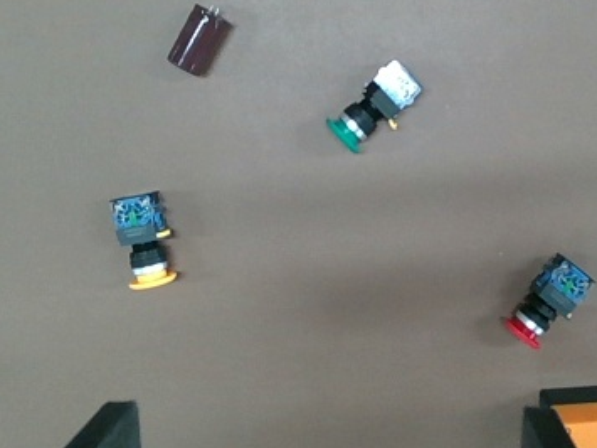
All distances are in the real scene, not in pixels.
Query: Straight-line distance, point <227, 292> to point <185, 231>? Answer in a sentence.
Result: The actual distance between point <227, 292> and point <185, 231> is close to 6.5 centimeters.
Query: How far off is point <397, 34> from whoever took this picture? Answer in a sentence.
Result: Relative to the camera, point <397, 34> sits at a depth of 52.5 centimeters.
Query: please estimate depth for point <185, 231>
Answer in a sentence.
Result: Point <185, 231> appears at a camera distance of 58.3 centimeters.
Query: Compute the depth of point <237, 298> in camera coordinates. Answer in a sentence.
Result: Looking through the camera, point <237, 298> is about 59.1 centimeters away.
Query: what's the real distance point <397, 34> to point <237, 298>
Answer in a sentence.
Result: A straight line from point <397, 34> to point <237, 298> would be 26.7 centimeters long.
Query: the depth at point <227, 292>? Answer in a sentence.
Result: The camera's distance to point <227, 292> comes out to 59.0 centimeters.
